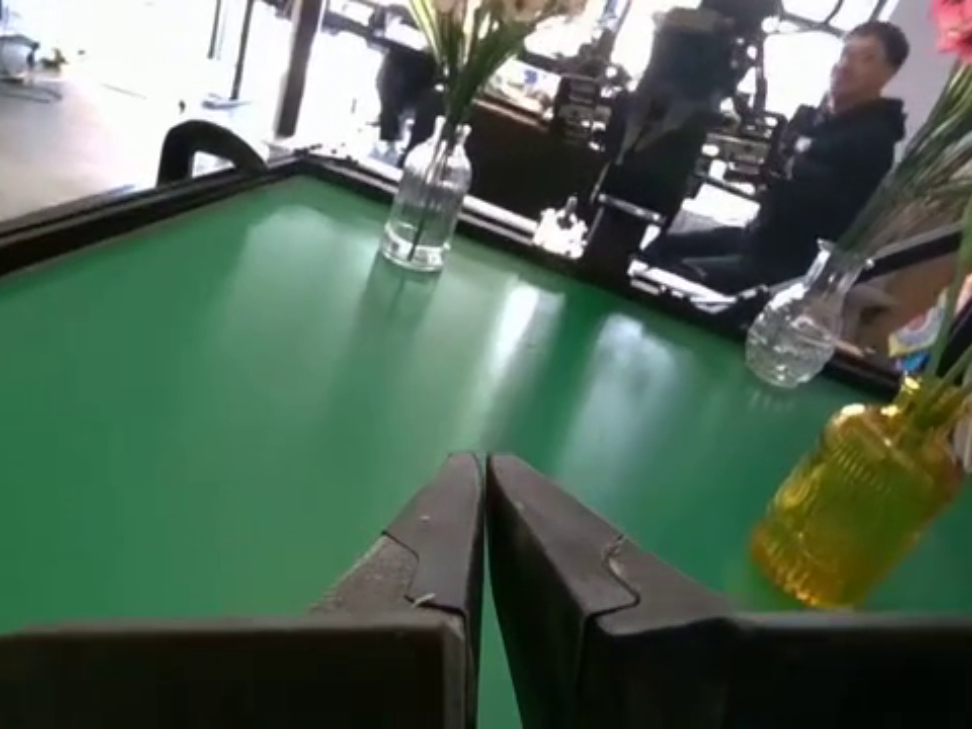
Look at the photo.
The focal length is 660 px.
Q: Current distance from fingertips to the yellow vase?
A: 31.0 centimetres
